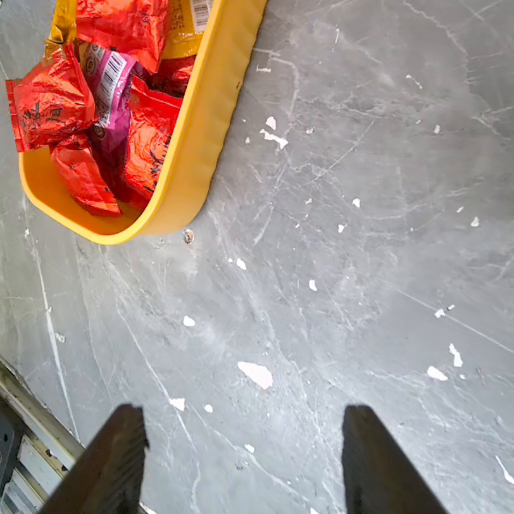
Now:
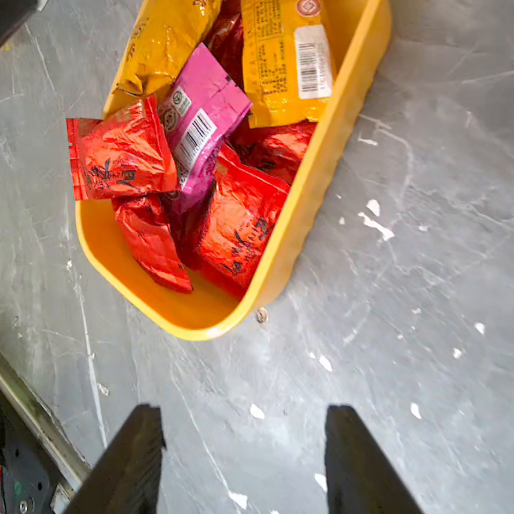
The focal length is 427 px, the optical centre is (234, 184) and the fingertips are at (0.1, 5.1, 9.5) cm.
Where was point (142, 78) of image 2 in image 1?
[63, 29]
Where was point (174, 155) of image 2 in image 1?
[94, 93]
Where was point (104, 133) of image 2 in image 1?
[32, 78]
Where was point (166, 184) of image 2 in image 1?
[87, 115]
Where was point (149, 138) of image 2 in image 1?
[70, 78]
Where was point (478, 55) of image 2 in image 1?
out of view
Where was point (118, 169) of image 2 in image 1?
[47, 109]
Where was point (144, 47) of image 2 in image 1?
[63, 2]
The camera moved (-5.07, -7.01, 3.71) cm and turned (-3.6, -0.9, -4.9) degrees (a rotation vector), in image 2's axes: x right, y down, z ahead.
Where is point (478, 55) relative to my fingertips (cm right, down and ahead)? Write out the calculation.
Match in image 1: out of view, so can't triangulate
Depth ≈ 24.3 cm
Right of the camera ≈ 13.9 cm
Down from the camera ≈ -6.9 cm
Offset = (right, down, depth) − fingertips = (13.9, -6.9, 24.3) − (0.1, 5.1, 9.5) = (13.8, -12.0, 14.8) cm
Would the fingertips close on that exact spot? no
